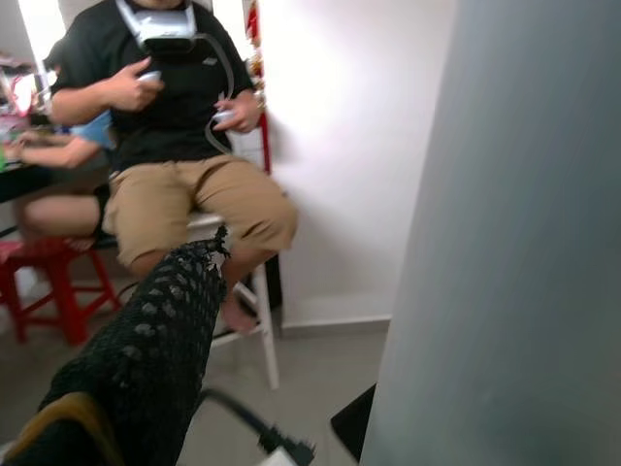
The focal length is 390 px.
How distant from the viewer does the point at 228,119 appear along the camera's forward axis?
1.102m

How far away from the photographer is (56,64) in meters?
1.011

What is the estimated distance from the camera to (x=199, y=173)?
3.586ft

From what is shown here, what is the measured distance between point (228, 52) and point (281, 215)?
50.9 cm

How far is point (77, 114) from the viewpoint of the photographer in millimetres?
1006

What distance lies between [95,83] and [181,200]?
359 mm

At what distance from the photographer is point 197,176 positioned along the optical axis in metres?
1.090

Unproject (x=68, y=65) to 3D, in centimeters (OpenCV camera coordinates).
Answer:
(-63.0, -42.9, 100.8)

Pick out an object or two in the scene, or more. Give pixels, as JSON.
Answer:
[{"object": "person", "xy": [183, 146]}]

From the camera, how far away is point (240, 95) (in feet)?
3.853

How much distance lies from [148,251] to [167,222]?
0.090 meters

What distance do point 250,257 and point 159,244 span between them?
9.62 inches

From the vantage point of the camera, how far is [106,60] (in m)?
1.023

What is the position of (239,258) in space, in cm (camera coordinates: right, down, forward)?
(-20.0, 7.5, 107.7)

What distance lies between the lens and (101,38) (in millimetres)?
1005
